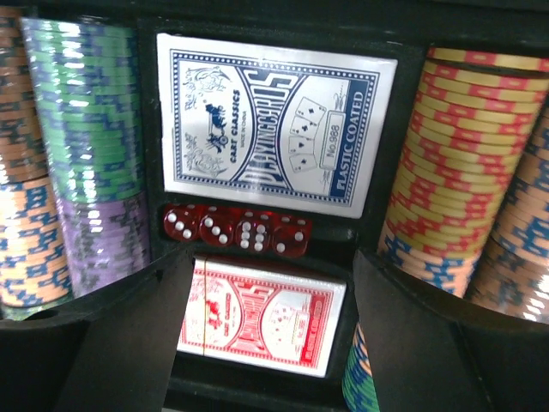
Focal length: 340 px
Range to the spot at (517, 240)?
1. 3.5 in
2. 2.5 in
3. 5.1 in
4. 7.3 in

3

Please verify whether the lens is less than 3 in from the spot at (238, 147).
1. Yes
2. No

2

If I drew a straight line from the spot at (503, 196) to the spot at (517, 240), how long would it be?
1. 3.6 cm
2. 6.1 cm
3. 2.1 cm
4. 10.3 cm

3

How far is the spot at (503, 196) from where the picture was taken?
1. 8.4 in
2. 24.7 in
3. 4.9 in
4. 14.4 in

3

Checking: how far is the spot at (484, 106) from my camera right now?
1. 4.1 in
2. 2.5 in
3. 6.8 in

1

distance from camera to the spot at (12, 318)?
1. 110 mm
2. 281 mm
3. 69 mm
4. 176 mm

4

